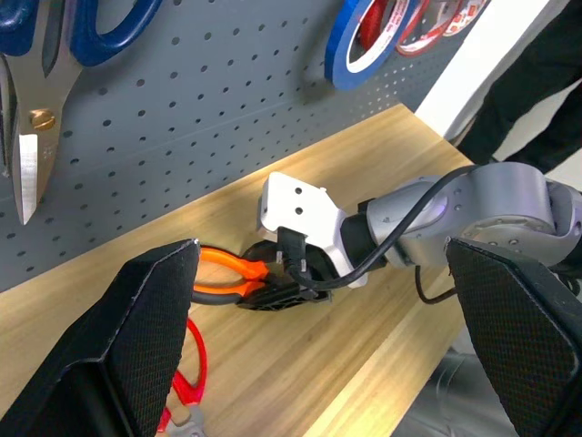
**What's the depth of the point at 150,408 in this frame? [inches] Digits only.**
2.8

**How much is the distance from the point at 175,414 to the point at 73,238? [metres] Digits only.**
0.164

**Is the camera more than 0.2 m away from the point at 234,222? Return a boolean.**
True

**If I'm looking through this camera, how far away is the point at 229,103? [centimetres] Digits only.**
30.9

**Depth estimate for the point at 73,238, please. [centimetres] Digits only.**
29.7

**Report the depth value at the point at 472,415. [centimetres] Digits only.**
38.5

